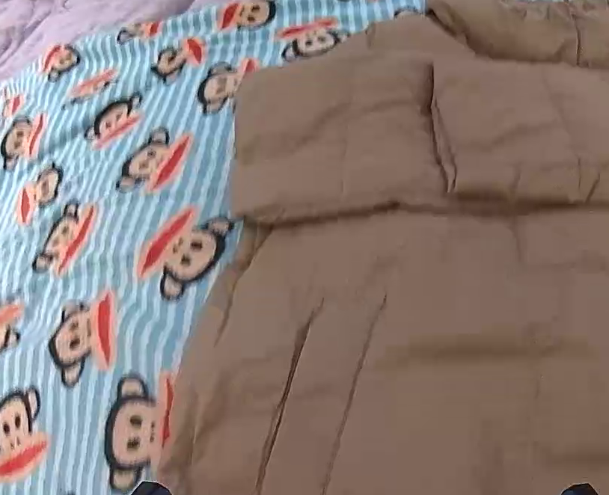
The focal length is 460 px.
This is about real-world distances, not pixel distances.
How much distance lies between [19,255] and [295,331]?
12.82 inches

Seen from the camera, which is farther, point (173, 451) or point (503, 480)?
point (173, 451)

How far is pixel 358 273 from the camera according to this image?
282mm

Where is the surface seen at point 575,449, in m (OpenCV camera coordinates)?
(0.133, 0.094, 0.182)

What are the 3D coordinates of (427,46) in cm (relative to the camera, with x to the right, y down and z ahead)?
(10.1, -18.4, 37.5)

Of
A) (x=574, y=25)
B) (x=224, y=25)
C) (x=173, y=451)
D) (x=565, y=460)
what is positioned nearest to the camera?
(x=565, y=460)

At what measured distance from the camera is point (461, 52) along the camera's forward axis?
37.2 cm

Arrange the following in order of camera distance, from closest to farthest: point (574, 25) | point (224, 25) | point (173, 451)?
point (173, 451), point (574, 25), point (224, 25)

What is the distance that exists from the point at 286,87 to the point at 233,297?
183 millimetres

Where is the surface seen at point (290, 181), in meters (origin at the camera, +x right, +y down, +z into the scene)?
(-0.010, -0.048, 0.329)

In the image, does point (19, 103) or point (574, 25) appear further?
point (19, 103)

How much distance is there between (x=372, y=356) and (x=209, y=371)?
0.096m

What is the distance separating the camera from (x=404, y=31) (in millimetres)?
388

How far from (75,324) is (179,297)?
0.317 ft

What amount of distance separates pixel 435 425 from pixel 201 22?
0.537m

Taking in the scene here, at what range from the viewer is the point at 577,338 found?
0.714ft

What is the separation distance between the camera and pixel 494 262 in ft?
0.865

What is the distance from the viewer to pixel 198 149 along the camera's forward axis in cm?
42.5

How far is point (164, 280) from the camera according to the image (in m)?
0.350

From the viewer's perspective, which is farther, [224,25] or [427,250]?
[224,25]

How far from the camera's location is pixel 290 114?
1.176 ft

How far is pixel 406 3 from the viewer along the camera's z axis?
0.472 metres

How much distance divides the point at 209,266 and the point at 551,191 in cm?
25.2
